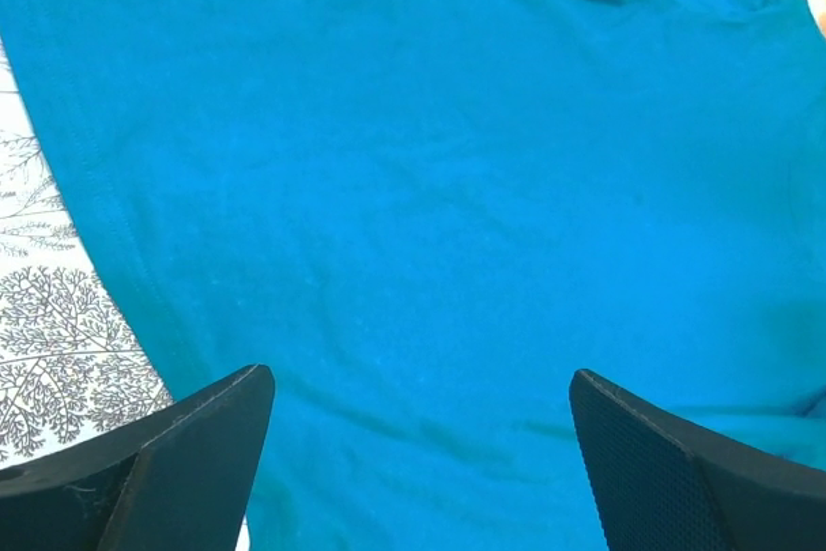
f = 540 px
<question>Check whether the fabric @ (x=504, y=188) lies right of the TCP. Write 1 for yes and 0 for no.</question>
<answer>1</answer>
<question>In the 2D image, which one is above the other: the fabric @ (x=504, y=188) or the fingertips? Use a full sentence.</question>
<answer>In the 2D image, the fabric @ (x=504, y=188) is above the fingertips.</answer>
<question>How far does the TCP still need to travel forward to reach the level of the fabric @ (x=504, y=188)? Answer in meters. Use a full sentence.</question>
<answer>For the fingertips to be even with the fabric @ (x=504, y=188), the arm must advance 0.19 m.</answer>
